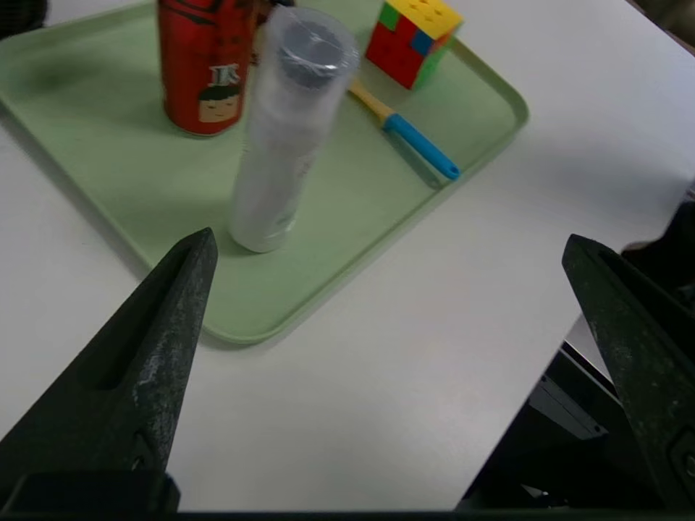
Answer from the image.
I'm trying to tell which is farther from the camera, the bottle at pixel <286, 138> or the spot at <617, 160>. The spot at <617, 160>.
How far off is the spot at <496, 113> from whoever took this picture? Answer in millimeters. Around 450 mm.
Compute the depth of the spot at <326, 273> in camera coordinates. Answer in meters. Around 0.31 m.
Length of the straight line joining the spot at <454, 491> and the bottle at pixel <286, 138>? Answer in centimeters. Around 22 cm.
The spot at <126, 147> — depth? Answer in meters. Around 0.31 m.
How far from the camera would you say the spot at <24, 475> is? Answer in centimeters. Around 6 cm.
